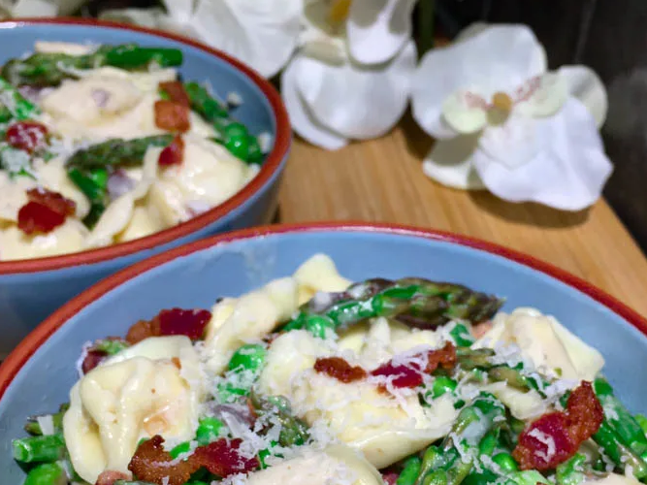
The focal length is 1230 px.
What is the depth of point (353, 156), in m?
0.432
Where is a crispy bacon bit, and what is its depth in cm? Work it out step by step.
Location: (185, 467)
Endpoints: (128, 465), (256, 459)
Apparent size = sqrt((256 - 128)**2 + (465 - 459)**2) = 128 px
Actual size ~ 2.6 cm
Distance = focal length * actual size / apparent size = 1230 * 2.6 / 128 = 25.0 cm
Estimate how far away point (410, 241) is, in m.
0.310
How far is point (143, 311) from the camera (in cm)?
29.3
